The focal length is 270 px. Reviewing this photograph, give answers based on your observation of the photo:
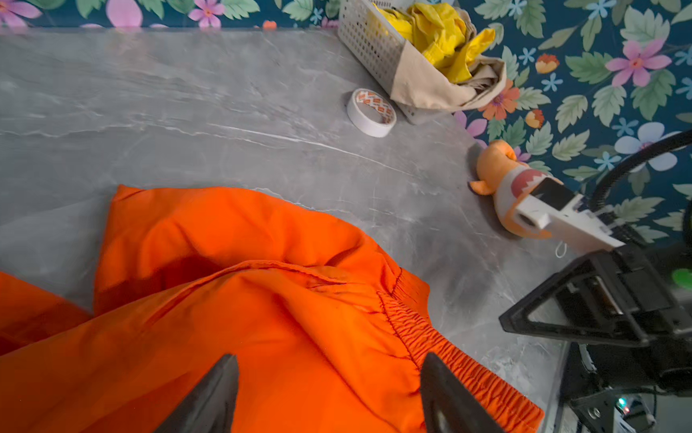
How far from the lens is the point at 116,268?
19.5 centimetres

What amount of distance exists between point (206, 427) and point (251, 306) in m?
0.12

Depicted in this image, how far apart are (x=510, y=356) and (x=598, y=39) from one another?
55.9 cm

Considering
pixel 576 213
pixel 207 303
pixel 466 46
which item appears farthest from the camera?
pixel 466 46

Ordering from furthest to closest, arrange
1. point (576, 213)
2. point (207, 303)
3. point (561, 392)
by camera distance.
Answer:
1. point (561, 392)
2. point (576, 213)
3. point (207, 303)

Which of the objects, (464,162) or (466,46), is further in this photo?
(464,162)

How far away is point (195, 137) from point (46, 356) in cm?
25.1

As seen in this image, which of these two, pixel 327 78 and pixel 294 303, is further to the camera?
pixel 327 78

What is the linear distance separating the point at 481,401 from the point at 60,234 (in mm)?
371

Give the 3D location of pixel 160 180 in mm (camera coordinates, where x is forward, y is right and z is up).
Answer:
(276, -200, 36)

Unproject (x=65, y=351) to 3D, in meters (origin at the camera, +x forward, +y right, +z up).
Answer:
(0.132, -0.147, -0.066)

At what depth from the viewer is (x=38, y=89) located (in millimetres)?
263

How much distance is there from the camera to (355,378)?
7.89 inches

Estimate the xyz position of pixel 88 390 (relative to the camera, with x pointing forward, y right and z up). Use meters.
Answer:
(0.126, -0.129, -0.081)

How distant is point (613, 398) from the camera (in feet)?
1.24

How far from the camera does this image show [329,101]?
47.3 centimetres

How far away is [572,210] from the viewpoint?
0.878ft

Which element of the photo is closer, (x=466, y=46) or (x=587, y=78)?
(x=466, y=46)

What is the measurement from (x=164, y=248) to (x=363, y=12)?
0.52 meters

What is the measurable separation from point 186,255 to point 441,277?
0.32 m

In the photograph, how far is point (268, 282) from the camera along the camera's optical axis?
18.0cm

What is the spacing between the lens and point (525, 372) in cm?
37.0

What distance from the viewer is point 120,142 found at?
27.6 cm
